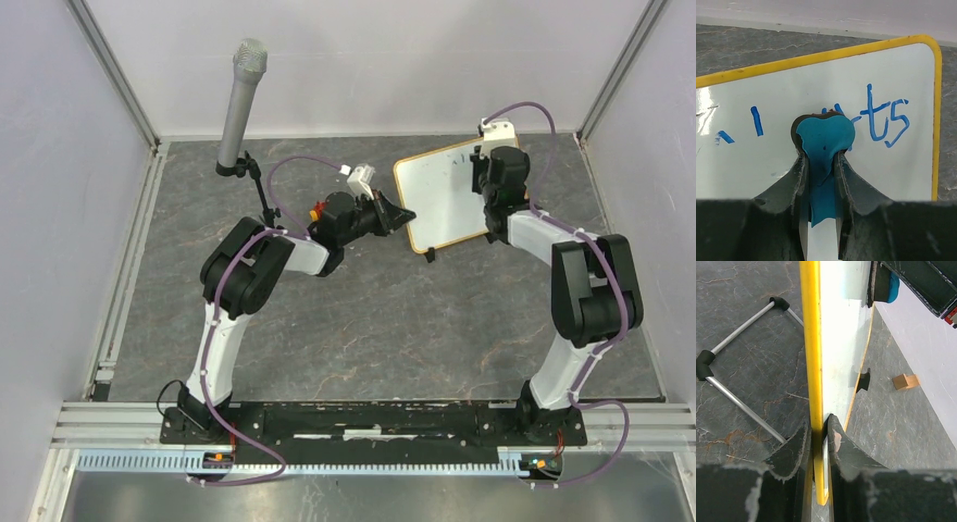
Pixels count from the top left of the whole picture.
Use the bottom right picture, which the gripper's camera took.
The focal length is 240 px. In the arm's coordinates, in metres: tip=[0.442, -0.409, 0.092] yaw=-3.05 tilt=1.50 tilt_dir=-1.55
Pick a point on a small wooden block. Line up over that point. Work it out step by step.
Small wooden block: pixel (905, 381)
Spot straight below the gripper: (757, 452)
Error right in the image ≈ 0.275 m
Error up in the image ≈ 0.199 m
Image right, in the arm's axes = (cos(yaw), sin(yaw)) = (cos(-3.05), sin(-3.05)) = (-0.996, -0.091)
Image up, in the arm's axes = (-sin(yaw), cos(yaw)) = (0.091, -0.996)
Move = error right * image right + error up * image up = 0.275 * (-0.996, -0.091) + 0.199 * (0.091, -0.996) = (-0.256, -0.223) m
Goal = tip + move = (0.442, -0.409) + (-0.256, -0.223) = (0.186, -0.632) m
Distance to move = sqrt((-0.256)^2 + (-0.223)^2) = 0.340 m
Already lined up (within 0.02 m)? 0.340 >= 0.02, so no
